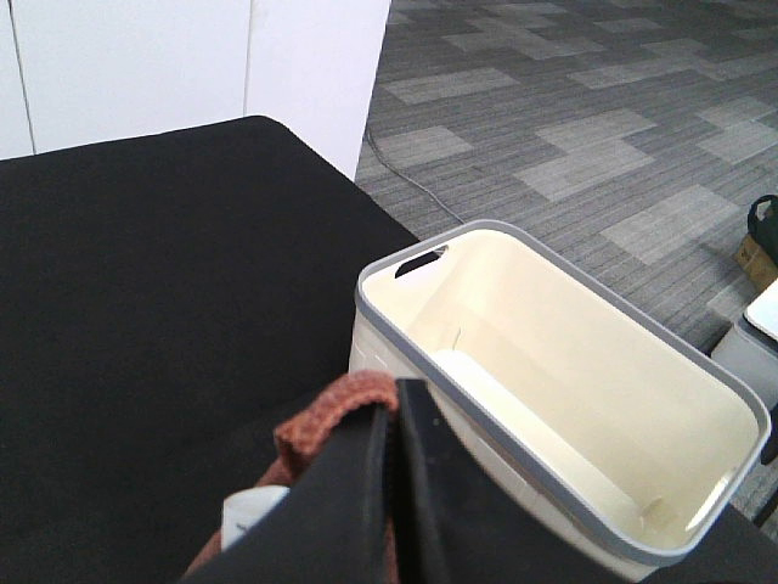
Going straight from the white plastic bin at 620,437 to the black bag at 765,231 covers 216 centimeters.
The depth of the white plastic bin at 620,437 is 68 centimeters.
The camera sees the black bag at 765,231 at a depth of 241 centimeters.
